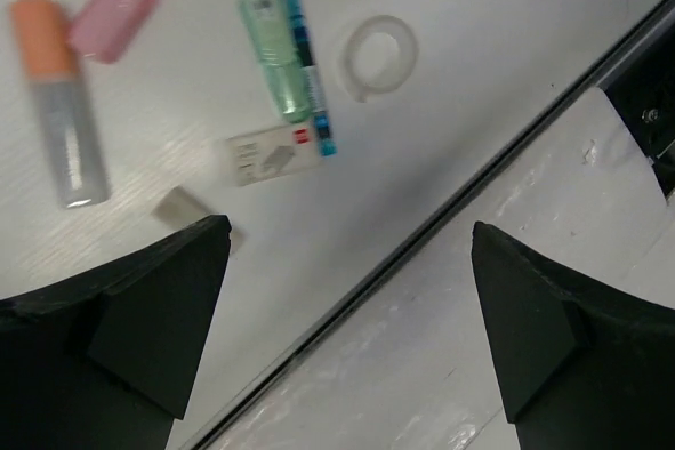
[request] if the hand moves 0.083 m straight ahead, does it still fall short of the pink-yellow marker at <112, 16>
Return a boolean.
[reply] True
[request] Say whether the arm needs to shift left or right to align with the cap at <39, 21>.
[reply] Left
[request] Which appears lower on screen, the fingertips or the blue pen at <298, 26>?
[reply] The fingertips
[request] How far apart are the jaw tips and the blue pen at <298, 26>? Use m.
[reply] 0.184 m
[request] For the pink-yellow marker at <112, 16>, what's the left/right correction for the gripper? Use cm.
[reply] 14.0 cm to the left
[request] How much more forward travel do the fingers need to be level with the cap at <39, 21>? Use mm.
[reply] 137 mm
